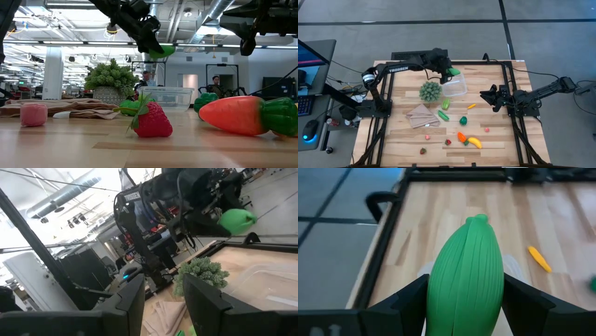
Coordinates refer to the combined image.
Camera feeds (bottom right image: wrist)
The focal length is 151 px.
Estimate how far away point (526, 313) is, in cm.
7.0
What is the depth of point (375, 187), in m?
1.90
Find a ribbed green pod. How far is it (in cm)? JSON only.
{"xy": [466, 280], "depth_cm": 7.4}
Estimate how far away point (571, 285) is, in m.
0.29
